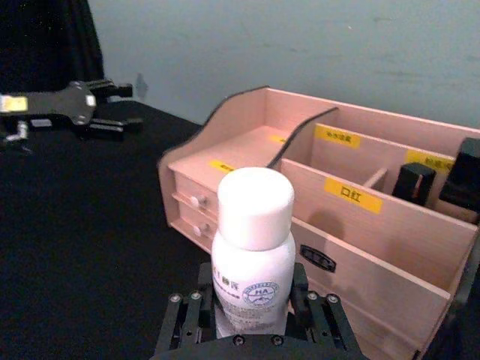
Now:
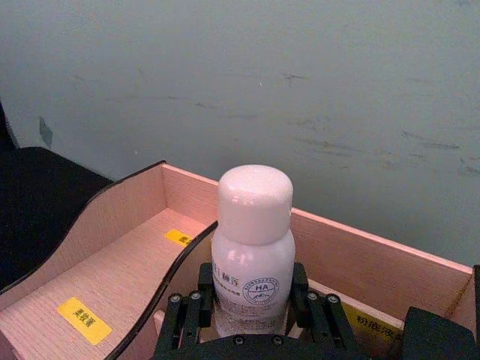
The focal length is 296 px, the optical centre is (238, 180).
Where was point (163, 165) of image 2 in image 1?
[267, 88]
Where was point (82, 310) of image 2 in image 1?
[224, 165]
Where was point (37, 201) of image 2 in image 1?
[143, 134]
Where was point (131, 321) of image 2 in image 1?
hidden
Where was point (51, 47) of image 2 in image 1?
[162, 10]
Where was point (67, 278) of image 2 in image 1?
[207, 152]
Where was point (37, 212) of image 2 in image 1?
[146, 140]
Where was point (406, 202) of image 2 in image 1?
[465, 117]
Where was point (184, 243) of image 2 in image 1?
[284, 142]
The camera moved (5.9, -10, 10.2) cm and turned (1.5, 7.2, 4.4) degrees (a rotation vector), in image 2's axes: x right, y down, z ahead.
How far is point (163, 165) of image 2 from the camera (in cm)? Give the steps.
Match in image 1: (267, 88)
Lens distortion: small
With the camera's turn undone = (267, 88) rotated by (-1.5, -7.2, -4.4) degrees = (223, 96)
Parallax in y = 96 - 165 = -69 px
Pixels from centre = 96 - 180 = -84 px
Depth = (focal length × move down - pixels from centre × move ahead) / parallax = (296 × (-10) - (-84) × 10.2) / (-69) = (-2960 - (-856.8)) / (-69) = -2103.2 / (-69) = 30.5 cm
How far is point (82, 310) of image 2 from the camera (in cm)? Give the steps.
Match in image 1: (224, 165)
Lens distortion: small
With the camera's turn undone = (224, 165) rotated by (-1.5, -7.2, -4.4) degrees = (186, 175)
Parallax in y = 175 - 310 = -135 px
Pixels from centre = 175 - 180 = -5 px
Depth = (focal length × move down - pixels from centre × move ahead) / parallax = (296 × (-10) - (-5) × 10.2) / (-135) = (-2960 - (-51)) / (-135) = -2909 / (-135) = 21.5 cm
